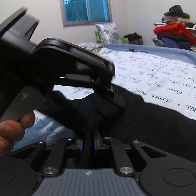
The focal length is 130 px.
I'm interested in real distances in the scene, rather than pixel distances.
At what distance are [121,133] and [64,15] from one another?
2456 millimetres

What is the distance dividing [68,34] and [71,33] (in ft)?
0.234

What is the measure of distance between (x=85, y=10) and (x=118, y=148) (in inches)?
108.87

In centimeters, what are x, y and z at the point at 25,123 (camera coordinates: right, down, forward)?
(-6.7, 2.3, 10.5)

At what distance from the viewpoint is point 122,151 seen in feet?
0.250

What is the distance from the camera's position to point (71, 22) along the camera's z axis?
2.100 metres

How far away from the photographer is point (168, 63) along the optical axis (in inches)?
24.25

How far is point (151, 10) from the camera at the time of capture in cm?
216.6

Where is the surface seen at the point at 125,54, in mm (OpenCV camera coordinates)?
(183, -289, 833)

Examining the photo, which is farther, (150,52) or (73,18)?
(73,18)

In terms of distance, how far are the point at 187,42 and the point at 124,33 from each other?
173.8 cm

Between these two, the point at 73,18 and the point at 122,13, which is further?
the point at 122,13

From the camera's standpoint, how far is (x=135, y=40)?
264.4 cm

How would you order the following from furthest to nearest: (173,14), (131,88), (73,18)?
(73,18) > (173,14) > (131,88)

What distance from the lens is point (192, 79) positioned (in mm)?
400

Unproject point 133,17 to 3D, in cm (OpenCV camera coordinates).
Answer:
(86.9, -191.3, 259.8)

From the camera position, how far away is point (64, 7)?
6.346 ft

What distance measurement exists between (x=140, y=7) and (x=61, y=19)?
1.770m

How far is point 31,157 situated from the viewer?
0.062 meters

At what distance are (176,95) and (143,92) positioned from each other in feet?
0.309

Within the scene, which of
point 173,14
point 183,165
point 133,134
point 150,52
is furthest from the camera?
point 173,14

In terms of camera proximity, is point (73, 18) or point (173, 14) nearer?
point (173, 14)

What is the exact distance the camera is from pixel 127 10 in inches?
103.24
